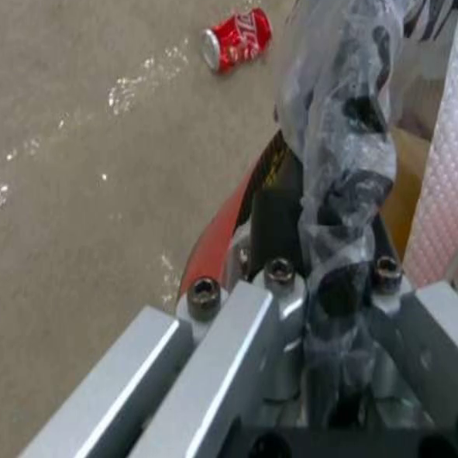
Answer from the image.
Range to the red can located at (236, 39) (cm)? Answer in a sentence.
The distance between the lens and the red can located at (236, 39) is 65.3cm.
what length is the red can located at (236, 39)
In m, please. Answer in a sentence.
The physical length of the red can located at (236, 39) comes to roughly 0.126m.
